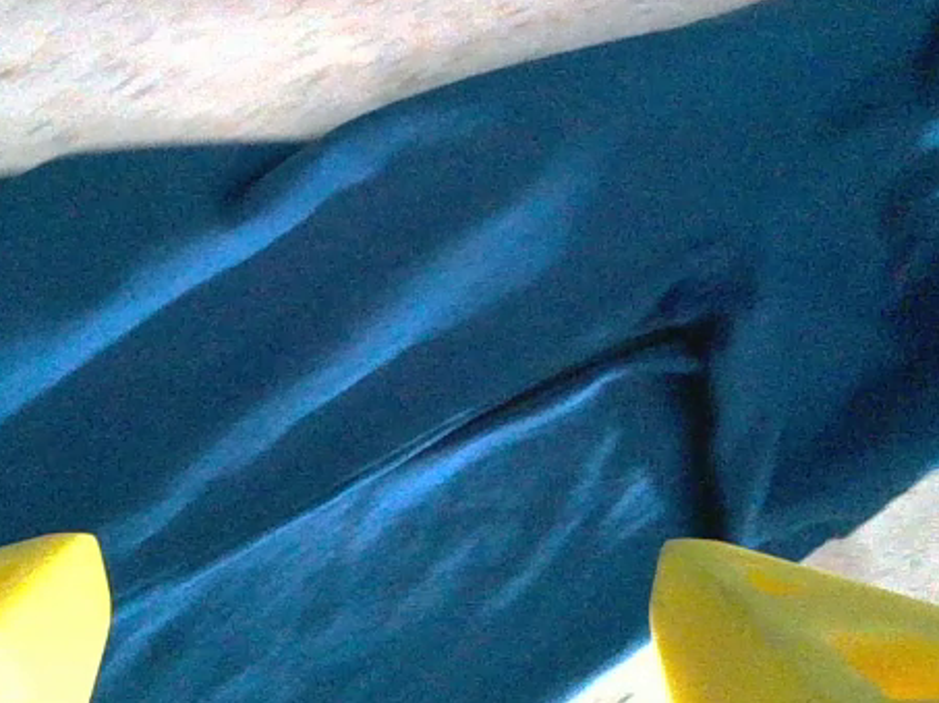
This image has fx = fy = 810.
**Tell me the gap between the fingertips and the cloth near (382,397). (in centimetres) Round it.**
13

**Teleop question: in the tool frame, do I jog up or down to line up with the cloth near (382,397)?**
down

